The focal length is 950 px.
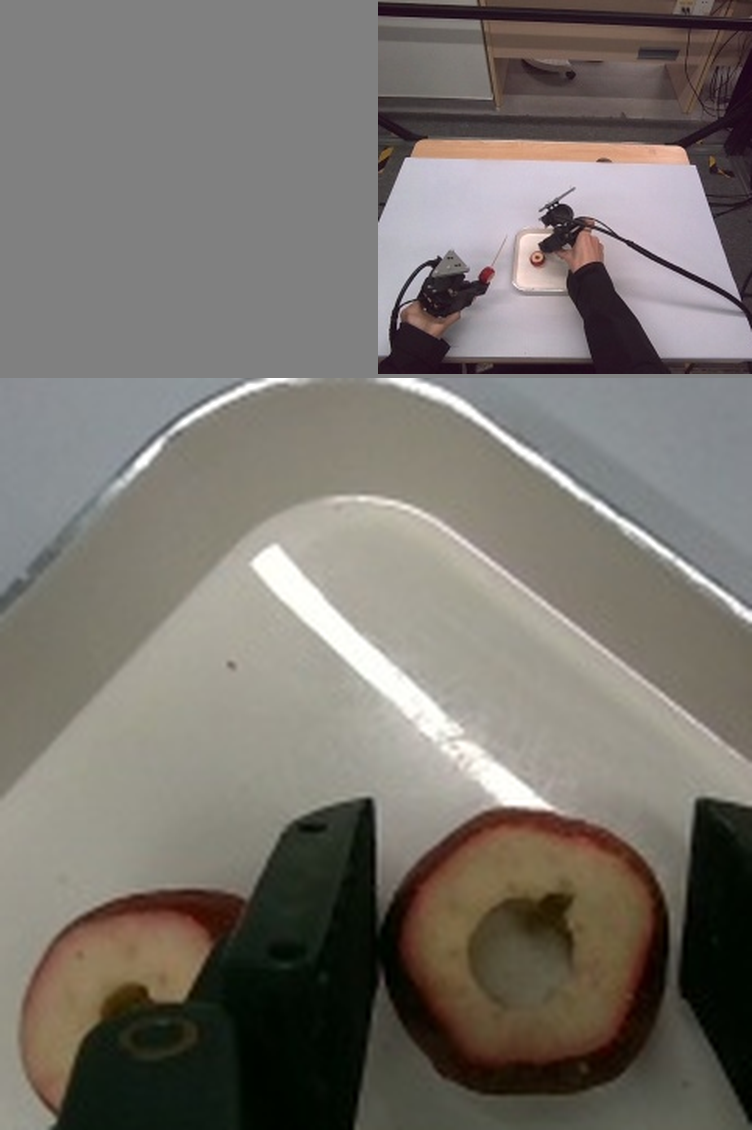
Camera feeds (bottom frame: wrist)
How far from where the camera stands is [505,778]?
121 mm

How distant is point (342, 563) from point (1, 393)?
0.064 metres

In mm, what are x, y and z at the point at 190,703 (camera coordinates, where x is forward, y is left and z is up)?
(133, 25, 7)

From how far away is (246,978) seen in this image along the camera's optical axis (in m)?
0.070

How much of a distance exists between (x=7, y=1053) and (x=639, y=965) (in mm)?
83

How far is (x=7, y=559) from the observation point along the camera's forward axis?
147 mm

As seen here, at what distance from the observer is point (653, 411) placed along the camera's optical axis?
13.2cm

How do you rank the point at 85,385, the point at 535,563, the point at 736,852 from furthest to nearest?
the point at 85,385 → the point at 535,563 → the point at 736,852

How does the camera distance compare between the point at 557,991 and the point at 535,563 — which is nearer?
the point at 557,991

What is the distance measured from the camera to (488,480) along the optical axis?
0.396 feet

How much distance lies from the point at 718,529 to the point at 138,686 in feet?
0.269

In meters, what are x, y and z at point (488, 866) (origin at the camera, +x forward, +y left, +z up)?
(0.100, -0.012, -0.012)

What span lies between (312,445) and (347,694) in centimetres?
3.3

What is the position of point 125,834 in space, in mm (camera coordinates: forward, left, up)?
(130, 33, -11)

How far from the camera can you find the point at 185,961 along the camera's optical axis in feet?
0.329

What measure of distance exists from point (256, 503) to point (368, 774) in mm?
41

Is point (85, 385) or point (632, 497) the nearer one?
point (632, 497)

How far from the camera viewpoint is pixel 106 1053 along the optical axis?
65mm

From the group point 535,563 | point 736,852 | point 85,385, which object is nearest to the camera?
point 736,852

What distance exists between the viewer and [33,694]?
0.426 feet

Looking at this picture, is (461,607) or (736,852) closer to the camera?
(736,852)

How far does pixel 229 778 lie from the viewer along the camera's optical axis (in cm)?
12.9

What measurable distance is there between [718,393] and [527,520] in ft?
0.122
